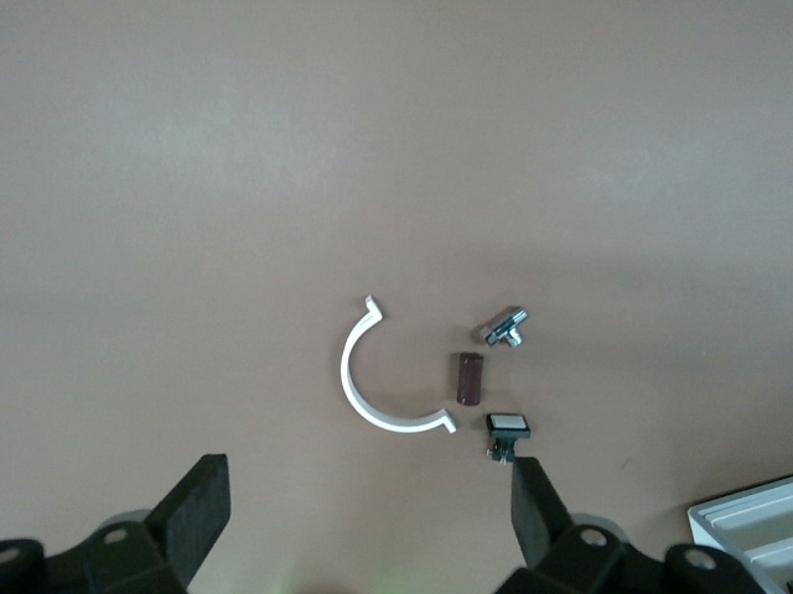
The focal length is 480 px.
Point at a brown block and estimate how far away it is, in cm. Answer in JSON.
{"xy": [467, 378], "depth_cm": 58.9}
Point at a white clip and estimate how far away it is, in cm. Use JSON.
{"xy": [350, 383], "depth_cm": 60.0}
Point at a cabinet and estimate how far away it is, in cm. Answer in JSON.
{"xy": [750, 526], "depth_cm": 63.6}
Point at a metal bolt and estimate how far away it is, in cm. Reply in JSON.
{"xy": [504, 327], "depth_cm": 57.9}
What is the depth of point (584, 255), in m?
0.578
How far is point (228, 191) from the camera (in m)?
0.552
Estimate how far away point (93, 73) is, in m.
0.521
